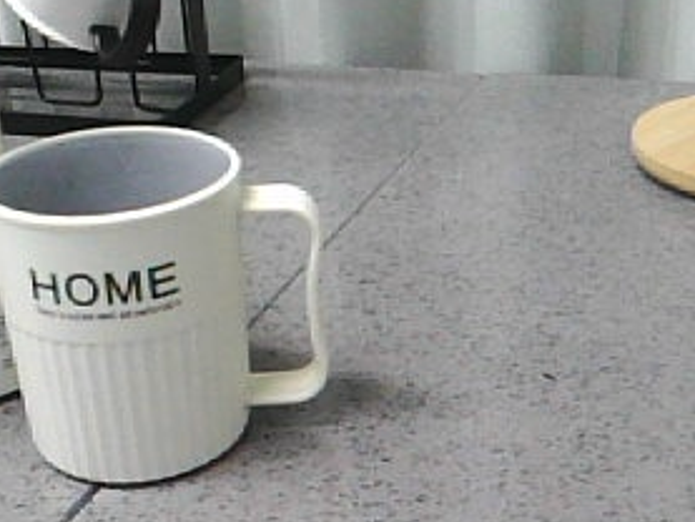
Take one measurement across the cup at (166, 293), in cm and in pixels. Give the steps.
Actual size ≈ 11.5 cm
Edge pixels: (128, 127), (206, 464)
Size in the image = sqrt((206 - 128)^2 + (464 - 127)^2) = 346 px
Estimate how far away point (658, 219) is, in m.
0.562
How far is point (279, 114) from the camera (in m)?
0.722
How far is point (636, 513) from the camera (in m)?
0.374
